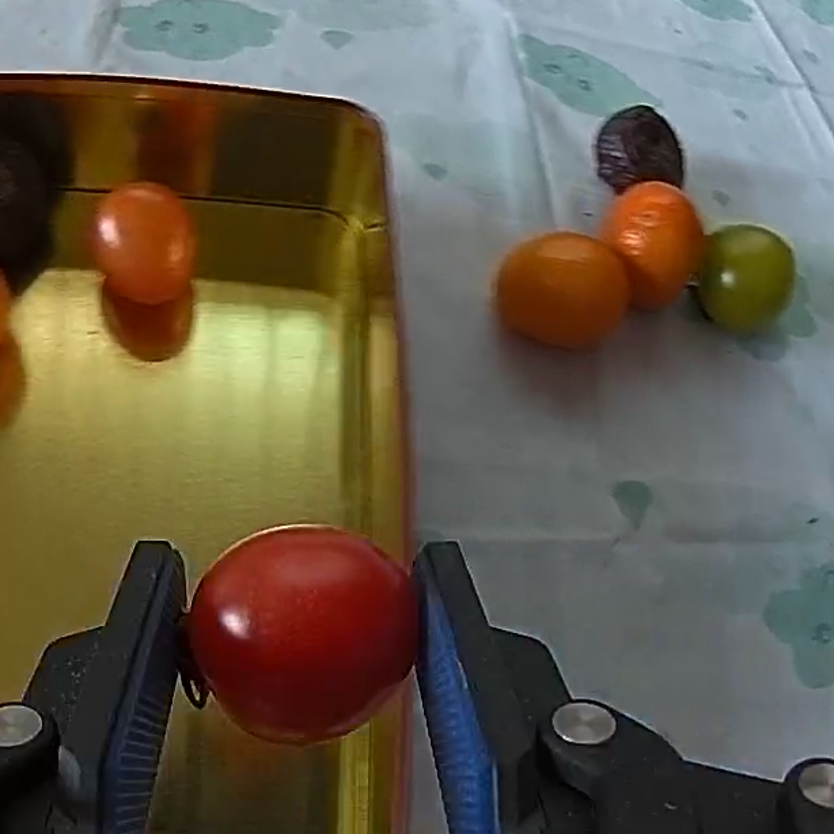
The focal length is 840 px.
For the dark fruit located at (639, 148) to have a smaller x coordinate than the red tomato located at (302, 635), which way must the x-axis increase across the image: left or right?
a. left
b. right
a
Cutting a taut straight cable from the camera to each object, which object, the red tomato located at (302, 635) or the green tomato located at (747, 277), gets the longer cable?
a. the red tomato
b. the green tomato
b
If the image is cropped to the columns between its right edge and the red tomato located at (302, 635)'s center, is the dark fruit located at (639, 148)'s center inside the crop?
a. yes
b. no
a
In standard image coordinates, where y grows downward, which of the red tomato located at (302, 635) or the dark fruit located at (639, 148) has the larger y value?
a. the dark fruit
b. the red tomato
b
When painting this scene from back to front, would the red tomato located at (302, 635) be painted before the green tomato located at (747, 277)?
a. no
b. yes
a
